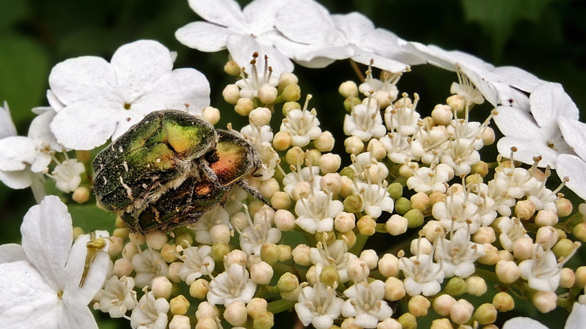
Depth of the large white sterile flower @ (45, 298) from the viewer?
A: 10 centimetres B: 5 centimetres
A

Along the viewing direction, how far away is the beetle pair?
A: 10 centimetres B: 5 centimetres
A

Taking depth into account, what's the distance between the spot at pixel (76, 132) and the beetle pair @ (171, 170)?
2 centimetres

